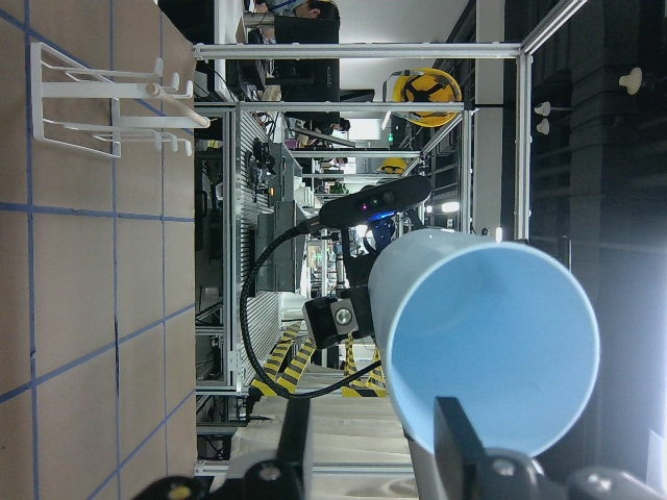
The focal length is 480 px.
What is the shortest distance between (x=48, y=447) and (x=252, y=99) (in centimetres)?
176.0

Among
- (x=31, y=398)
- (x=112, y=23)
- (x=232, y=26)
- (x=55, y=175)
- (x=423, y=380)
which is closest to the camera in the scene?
(x=423, y=380)

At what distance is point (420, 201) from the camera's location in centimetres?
37.7

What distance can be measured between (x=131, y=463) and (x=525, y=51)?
4.316ft

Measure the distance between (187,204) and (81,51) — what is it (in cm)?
55.7

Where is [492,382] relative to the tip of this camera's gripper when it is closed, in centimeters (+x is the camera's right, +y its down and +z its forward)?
(6.9, 1.1, 9.2)

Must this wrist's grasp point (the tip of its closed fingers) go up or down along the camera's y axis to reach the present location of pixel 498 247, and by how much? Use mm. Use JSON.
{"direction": "up", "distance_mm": 60}

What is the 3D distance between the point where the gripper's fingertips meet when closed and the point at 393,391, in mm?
43

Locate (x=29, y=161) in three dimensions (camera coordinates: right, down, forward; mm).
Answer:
(-415, -122, 651)

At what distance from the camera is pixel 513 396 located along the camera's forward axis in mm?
241

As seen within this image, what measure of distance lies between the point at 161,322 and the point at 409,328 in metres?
0.959

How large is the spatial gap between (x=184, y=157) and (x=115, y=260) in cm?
46.4

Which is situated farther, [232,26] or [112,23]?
[232,26]

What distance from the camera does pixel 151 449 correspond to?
3.537 ft

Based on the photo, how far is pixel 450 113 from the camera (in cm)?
204.9

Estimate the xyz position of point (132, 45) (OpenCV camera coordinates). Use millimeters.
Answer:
(-405, -412, 960)

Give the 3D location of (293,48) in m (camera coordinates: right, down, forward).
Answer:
(-0.119, -0.562, 1.333)

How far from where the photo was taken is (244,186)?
2027mm

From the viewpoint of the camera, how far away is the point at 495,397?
0.244m

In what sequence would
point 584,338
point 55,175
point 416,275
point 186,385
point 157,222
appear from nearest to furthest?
1. point 416,275
2. point 584,338
3. point 55,175
4. point 157,222
5. point 186,385

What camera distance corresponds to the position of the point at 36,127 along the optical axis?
659 mm

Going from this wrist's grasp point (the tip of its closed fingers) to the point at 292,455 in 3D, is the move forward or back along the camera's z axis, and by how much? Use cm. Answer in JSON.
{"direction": "back", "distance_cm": 4.2}

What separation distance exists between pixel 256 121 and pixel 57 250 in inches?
63.55

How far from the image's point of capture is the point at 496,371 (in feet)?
0.837

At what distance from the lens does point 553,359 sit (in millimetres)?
240

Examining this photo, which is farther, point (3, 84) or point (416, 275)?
point (3, 84)

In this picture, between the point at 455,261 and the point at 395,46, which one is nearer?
the point at 455,261
